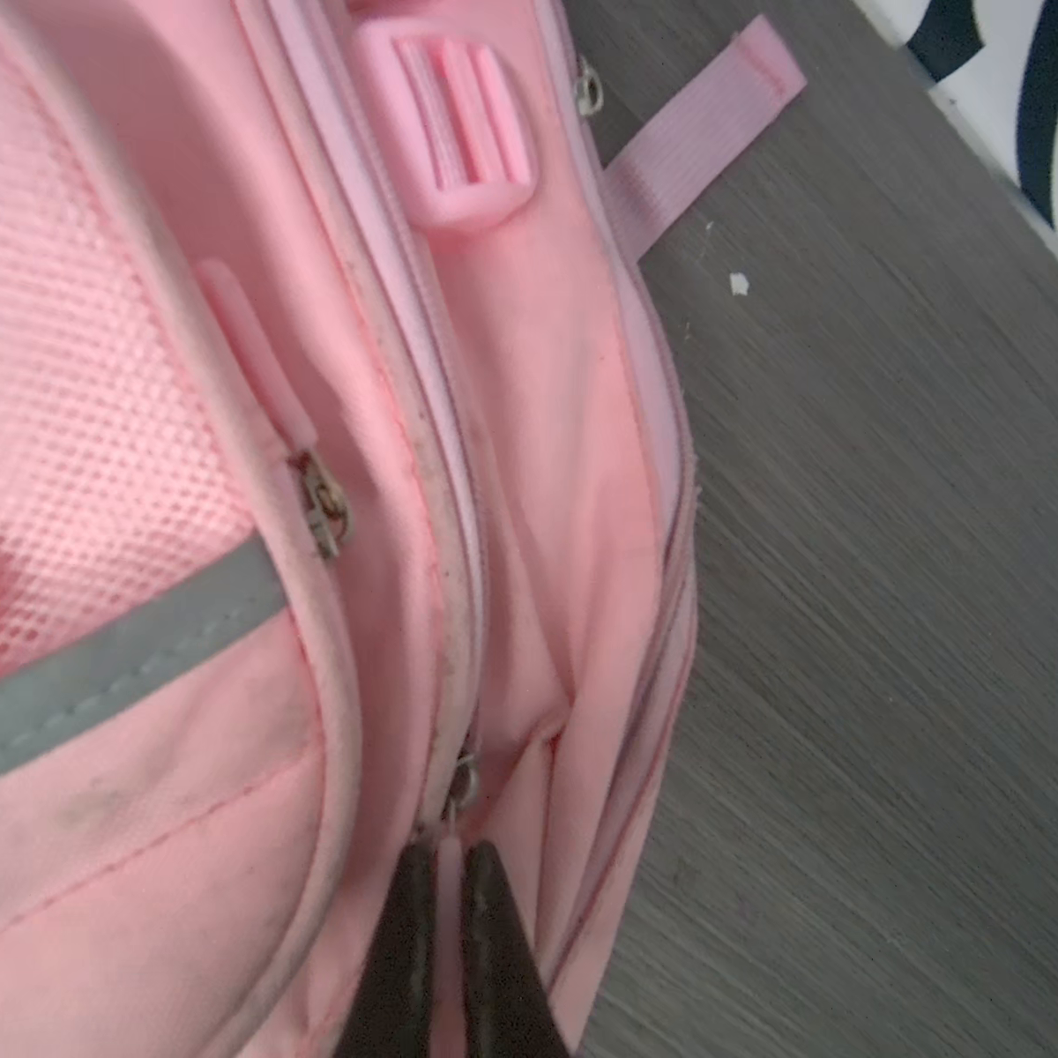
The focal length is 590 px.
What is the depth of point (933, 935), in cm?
20.2
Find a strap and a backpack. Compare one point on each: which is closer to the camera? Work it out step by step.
Strap: pixel (740, 93), depth ≈ 20.1 cm
Backpack: pixel (169, 487), depth ≈ 7.3 cm
Depths: 7.3 < 20.1
Closer to the camera: backpack
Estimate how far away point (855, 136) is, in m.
0.215
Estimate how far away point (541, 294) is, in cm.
12.3
